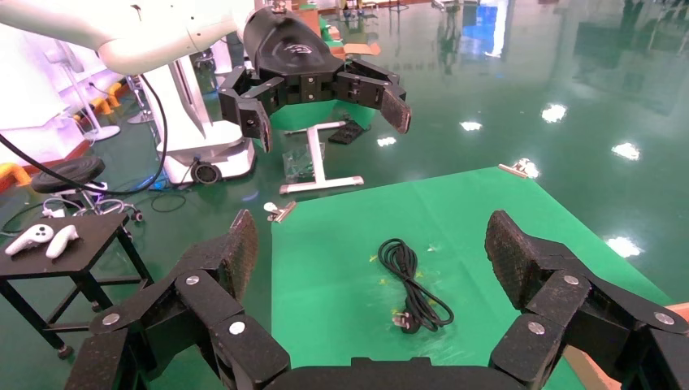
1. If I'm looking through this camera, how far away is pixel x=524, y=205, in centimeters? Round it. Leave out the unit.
74
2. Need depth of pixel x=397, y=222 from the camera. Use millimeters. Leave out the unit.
709
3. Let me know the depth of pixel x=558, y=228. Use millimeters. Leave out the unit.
667
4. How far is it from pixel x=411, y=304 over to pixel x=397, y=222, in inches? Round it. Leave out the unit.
8
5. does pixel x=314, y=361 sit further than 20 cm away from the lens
Yes
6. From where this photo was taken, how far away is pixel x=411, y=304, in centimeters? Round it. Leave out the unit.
53
